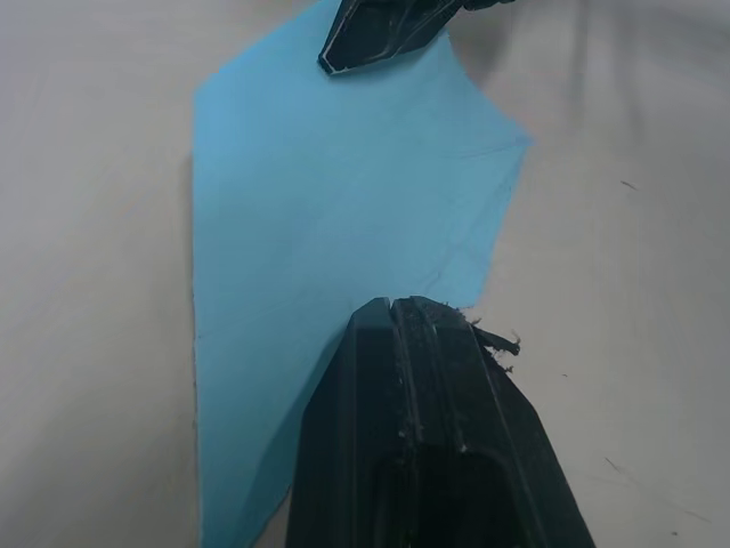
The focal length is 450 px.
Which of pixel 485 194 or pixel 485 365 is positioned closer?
pixel 485 365

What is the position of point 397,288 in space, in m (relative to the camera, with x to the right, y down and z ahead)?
(0.007, 0.003, 0.102)

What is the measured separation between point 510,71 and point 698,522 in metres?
0.152

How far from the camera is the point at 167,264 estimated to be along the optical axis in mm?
100

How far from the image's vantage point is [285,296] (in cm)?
9.3

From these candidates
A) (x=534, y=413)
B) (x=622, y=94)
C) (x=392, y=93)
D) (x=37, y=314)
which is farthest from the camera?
(x=622, y=94)

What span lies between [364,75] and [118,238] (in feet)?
0.262

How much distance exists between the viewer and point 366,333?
7.1 centimetres

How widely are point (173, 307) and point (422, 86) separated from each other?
0.096m

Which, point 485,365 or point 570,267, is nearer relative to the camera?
point 485,365

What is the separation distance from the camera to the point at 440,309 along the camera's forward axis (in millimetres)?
79

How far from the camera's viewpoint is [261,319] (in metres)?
0.090

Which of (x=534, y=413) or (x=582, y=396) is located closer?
(x=534, y=413)

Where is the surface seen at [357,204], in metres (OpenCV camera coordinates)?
(-0.002, -0.017, 0.110)

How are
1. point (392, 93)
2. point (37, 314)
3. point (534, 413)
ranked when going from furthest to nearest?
point (392, 93), point (37, 314), point (534, 413)

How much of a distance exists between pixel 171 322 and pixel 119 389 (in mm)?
16

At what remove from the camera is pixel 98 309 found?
9.6cm

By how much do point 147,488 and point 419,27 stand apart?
0.454 ft

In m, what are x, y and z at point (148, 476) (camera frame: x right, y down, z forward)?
(-0.039, 0.037, 0.080)

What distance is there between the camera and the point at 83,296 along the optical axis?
3.83 inches

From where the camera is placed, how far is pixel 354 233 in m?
0.106

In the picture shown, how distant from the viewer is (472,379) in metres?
0.064
